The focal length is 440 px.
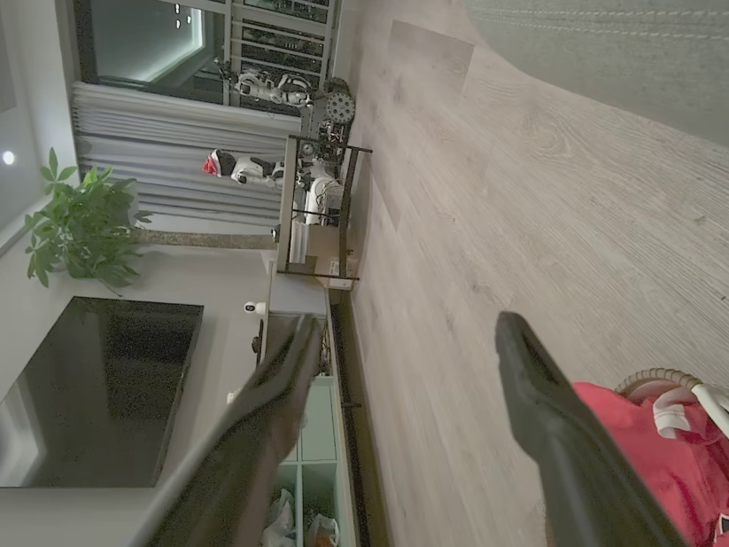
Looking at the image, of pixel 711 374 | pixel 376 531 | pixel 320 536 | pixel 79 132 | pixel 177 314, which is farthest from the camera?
pixel 79 132

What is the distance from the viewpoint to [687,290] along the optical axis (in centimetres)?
51.2

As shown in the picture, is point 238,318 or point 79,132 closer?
point 238,318

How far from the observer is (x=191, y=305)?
9.743 ft

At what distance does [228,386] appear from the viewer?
8.073 feet

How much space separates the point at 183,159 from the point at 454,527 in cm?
362.3

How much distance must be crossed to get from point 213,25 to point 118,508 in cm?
357.8

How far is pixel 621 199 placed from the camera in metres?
0.625

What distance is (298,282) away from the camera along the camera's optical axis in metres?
2.725

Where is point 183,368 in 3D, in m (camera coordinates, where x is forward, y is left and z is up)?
(2.527, 0.976, -0.517)

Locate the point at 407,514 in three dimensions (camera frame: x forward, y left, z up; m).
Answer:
(1.532, -0.149, -0.823)

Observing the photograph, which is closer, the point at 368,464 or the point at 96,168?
the point at 368,464

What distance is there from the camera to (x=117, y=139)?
3.814m

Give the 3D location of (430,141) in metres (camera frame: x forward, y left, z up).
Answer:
(1.524, -0.232, 0.462)

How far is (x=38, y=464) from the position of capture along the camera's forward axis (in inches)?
82.47

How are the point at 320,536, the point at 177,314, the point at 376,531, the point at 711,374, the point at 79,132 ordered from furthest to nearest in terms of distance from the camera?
the point at 79,132 → the point at 177,314 → the point at 376,531 → the point at 320,536 → the point at 711,374

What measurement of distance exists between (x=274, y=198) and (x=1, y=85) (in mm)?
2136

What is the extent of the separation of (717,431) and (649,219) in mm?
317

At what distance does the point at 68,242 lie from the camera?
11.139ft

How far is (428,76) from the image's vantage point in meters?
1.591

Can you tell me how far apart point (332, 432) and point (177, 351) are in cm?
117.1

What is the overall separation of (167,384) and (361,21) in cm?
270.7

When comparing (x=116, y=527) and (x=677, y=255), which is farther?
(x=116, y=527)
